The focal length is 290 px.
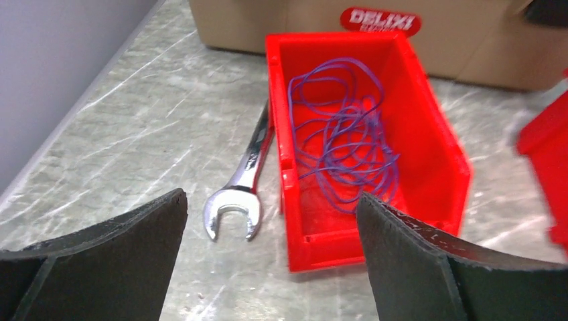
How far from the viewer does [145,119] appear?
0.30m

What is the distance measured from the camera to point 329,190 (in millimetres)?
252

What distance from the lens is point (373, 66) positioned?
0.26 m

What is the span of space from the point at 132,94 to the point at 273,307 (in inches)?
10.32

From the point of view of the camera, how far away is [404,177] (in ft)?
0.80

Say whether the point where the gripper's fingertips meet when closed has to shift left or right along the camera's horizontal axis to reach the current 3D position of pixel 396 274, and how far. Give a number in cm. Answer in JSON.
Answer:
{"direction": "right", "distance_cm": 4.4}

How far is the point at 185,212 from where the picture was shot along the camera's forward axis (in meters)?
0.15

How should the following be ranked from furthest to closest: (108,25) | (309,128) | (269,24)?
1. (108,25)
2. (269,24)
3. (309,128)

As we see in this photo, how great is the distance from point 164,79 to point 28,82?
128 millimetres

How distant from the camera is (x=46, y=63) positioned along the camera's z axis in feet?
0.99

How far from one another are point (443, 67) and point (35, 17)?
427 mm

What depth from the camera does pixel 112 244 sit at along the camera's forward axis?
84mm

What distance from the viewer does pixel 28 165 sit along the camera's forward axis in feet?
0.93

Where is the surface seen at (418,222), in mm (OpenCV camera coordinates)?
(48, 21, 102)

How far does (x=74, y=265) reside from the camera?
0.07 metres

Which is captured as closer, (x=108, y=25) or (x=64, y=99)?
(x=64, y=99)

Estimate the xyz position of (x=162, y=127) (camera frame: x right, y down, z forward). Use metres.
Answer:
(-0.122, -0.035, 0.292)

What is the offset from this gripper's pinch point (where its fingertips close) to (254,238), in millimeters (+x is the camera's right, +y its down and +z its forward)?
(-17, 44, 84)

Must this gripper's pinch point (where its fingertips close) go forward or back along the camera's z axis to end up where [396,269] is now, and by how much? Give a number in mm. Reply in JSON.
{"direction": "back", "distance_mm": 53}

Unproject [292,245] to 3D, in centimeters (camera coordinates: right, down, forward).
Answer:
(0.6, 5.3, 18.4)

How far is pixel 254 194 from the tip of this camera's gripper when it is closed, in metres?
0.10

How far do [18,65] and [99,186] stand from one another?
0.15 metres

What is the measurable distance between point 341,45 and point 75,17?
306mm

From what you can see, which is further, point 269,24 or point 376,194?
point 269,24

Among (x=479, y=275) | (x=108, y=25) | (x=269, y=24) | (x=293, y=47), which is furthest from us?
(x=108, y=25)

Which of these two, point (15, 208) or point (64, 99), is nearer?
point (15, 208)

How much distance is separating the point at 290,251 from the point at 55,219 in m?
0.20
